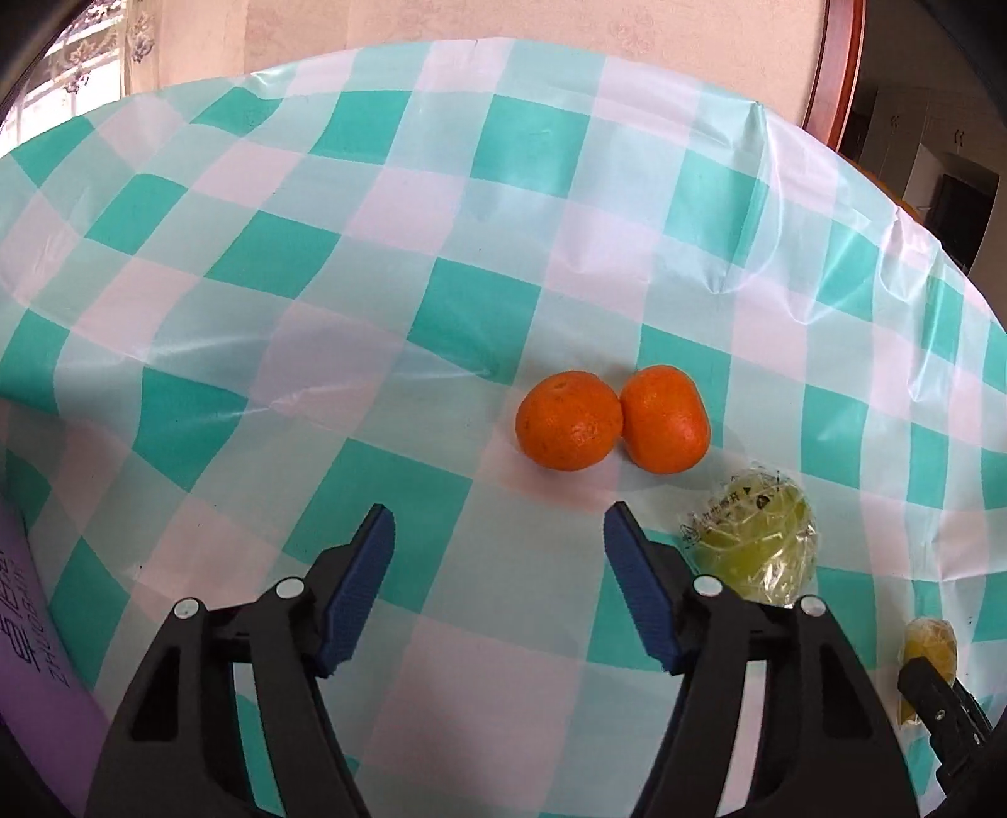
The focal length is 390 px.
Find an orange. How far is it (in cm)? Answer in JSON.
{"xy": [568, 421], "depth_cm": 14.0}
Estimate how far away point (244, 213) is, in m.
0.16
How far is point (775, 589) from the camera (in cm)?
11.0
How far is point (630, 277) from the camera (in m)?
0.20
